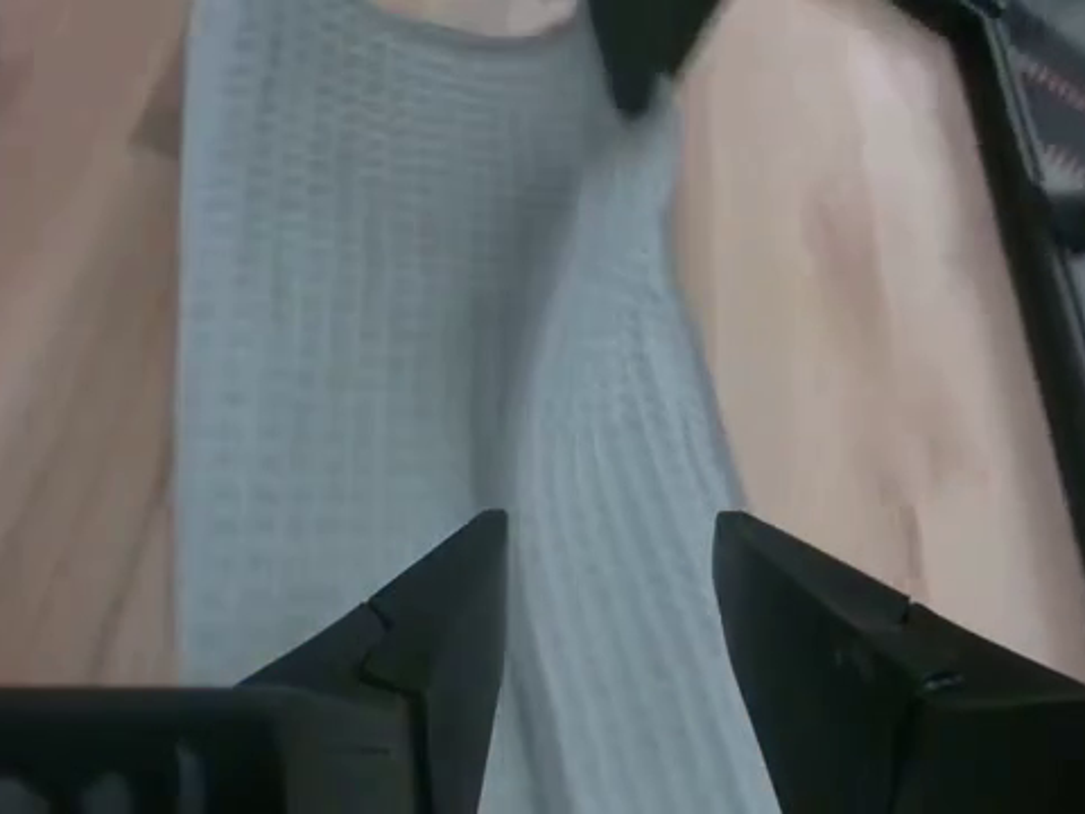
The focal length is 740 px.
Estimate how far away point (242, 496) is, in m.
0.156
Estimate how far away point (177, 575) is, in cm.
14.4
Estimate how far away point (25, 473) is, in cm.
13.9
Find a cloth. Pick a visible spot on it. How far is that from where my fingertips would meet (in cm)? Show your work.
Where the fingertips would meet: at (614, 536), depth ≈ 10.9 cm
Cloth: at (441, 371), depth ≈ 18.9 cm
Forward = object depth − fingertip depth = 18.9 − 10.9 = 8.0 cm
Right of the fingertips ≈ -3.7 cm
Down from the fingertips ≈ -2.9 cm
Distance = √(forward² + right² + down²) = √(8.0² + (-3.7)² + (-2.9)²) = 9.3 cm
